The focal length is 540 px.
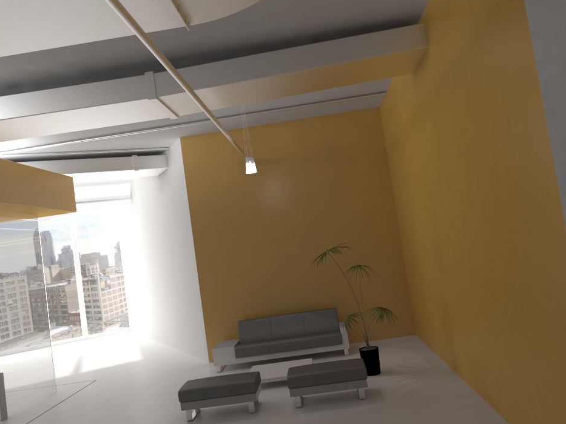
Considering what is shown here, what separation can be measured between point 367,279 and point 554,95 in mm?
7290

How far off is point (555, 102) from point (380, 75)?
12.4 ft

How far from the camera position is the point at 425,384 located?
700 centimetres

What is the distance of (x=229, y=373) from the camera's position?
934cm

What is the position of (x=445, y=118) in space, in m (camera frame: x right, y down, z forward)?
(1.80, -1.04, 5.95)

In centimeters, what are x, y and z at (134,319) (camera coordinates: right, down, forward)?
(-466, 339, 1699)

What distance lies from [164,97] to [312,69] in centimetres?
179

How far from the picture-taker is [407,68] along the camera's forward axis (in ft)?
22.7

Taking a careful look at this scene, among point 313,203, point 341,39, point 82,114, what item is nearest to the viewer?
point 341,39

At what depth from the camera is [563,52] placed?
337 centimetres

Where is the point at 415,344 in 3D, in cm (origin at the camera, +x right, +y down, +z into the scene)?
(232, 234, 947)

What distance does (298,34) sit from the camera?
251 inches

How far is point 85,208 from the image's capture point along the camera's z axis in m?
17.6

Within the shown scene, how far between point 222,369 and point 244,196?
3.31 metres

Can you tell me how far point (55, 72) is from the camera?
21.3 ft

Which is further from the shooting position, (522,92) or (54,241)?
(54,241)

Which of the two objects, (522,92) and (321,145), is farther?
(321,145)

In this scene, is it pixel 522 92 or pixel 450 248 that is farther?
pixel 450 248

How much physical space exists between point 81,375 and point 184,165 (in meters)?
4.82

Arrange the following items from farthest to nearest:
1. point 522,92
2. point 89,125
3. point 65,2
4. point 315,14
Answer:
point 89,125 → point 315,14 → point 65,2 → point 522,92

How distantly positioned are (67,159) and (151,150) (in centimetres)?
174

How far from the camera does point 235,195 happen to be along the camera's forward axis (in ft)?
35.1

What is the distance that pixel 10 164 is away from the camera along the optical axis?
8468mm
